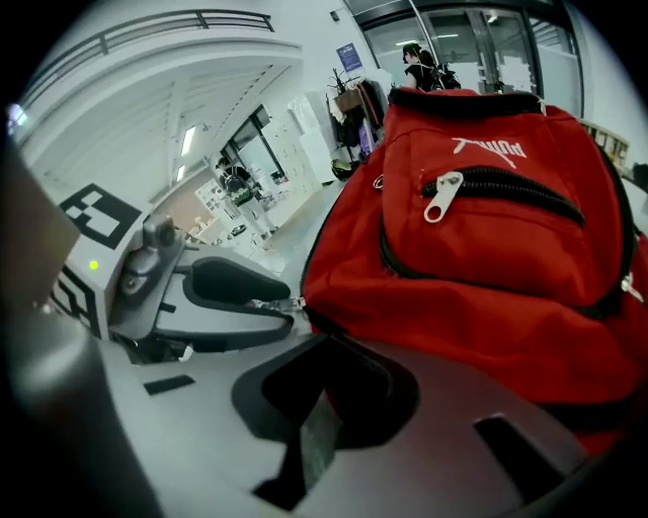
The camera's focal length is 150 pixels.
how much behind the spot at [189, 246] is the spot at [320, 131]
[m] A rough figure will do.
about 2.0 m
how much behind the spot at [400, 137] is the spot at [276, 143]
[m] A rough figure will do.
about 2.5 m
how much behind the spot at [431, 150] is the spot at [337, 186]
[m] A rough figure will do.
about 2.4 m
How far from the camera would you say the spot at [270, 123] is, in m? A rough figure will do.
about 2.3 m
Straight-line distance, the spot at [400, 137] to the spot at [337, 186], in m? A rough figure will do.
about 2.6 m
